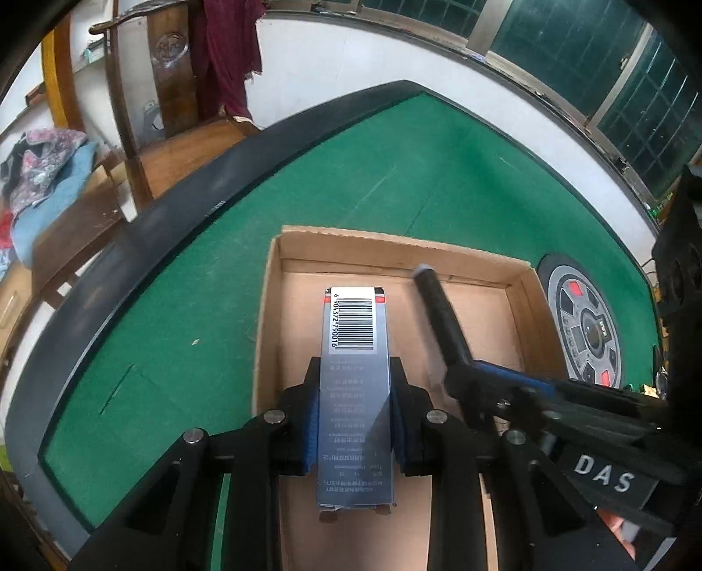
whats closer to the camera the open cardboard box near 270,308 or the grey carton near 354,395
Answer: the grey carton
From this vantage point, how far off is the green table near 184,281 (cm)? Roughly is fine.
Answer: about 14 centimetres
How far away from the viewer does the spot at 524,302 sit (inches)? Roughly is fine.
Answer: about 7 inches
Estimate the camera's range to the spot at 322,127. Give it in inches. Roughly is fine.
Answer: about 10 inches
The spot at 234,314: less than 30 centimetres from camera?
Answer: yes
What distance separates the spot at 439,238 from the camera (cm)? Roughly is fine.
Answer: about 21 centimetres
